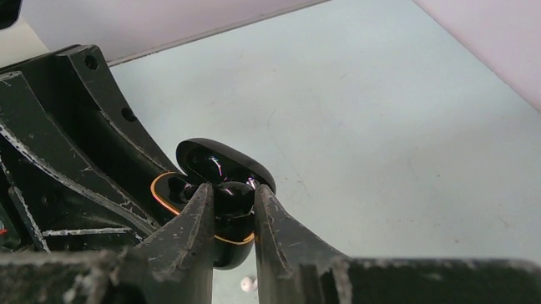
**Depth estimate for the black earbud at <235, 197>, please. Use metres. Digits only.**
0.151

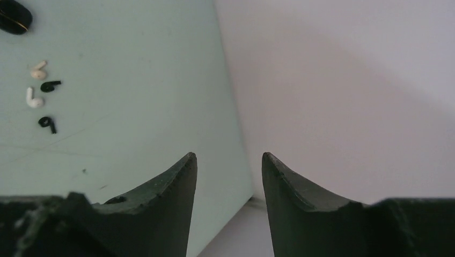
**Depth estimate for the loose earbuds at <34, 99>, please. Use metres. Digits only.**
0.345

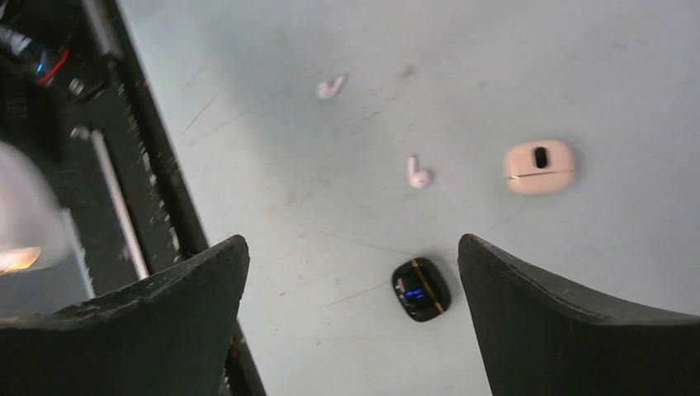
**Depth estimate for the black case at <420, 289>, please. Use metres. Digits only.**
0.306

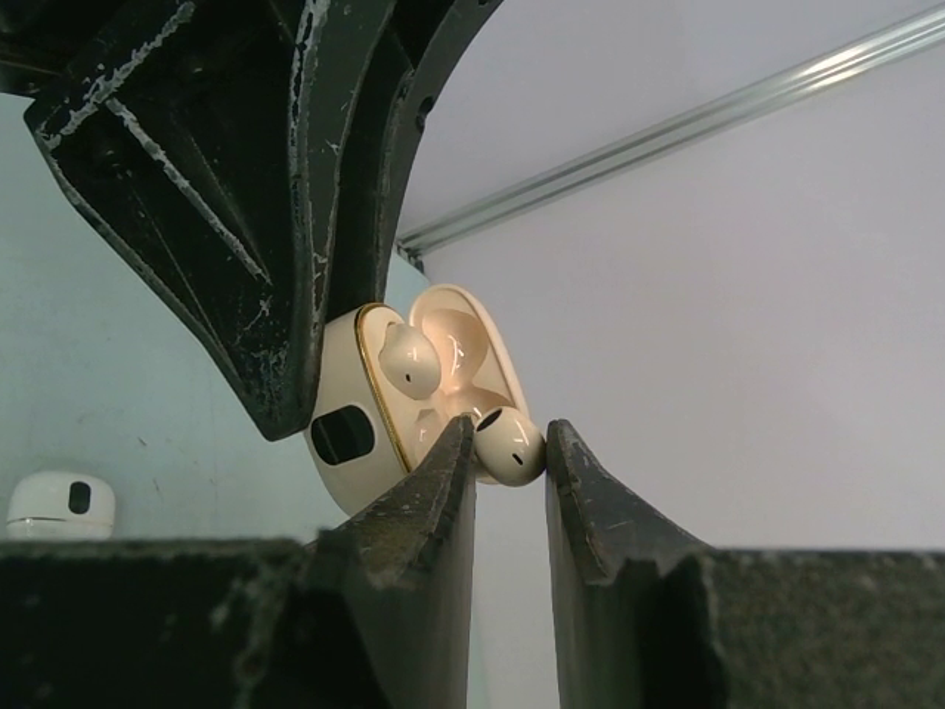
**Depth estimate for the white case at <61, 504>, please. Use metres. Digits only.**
0.344

